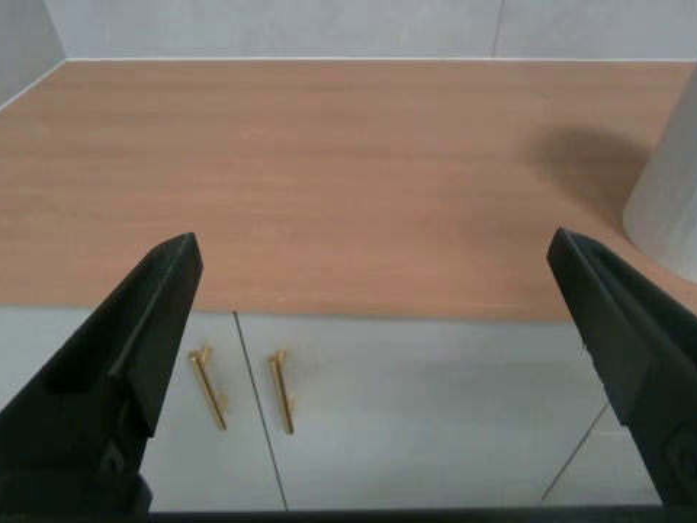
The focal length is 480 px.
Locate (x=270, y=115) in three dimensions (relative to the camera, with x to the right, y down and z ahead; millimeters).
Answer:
(-118, -221, 720)

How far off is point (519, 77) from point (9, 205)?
80.4cm

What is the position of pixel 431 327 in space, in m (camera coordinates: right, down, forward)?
(0.080, 0.064, 0.462)

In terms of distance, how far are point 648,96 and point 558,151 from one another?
0.263 metres

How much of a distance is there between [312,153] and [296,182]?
0.247ft

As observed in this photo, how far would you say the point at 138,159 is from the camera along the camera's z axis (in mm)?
622

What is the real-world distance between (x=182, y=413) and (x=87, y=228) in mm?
269

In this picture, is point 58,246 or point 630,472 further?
point 630,472

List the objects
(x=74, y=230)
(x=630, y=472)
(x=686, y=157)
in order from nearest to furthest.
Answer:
(x=686, y=157)
(x=74, y=230)
(x=630, y=472)

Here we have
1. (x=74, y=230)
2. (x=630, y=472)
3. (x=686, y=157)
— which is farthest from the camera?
(x=630, y=472)

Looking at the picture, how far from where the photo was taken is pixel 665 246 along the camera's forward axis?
45.2 cm

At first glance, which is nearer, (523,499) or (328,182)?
(328,182)

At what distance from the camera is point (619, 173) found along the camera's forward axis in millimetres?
595

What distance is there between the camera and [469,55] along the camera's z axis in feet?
2.945

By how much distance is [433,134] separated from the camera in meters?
0.675

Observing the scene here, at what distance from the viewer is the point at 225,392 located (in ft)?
1.904

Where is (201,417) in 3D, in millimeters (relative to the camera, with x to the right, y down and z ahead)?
(-198, 209, 632)

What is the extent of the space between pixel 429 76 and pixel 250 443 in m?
0.679

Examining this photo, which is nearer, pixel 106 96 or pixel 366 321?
pixel 366 321

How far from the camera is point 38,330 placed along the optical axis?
19.52 inches

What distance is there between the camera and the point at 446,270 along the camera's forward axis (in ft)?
1.509

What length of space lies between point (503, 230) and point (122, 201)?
0.430m

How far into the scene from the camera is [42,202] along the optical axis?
550 mm
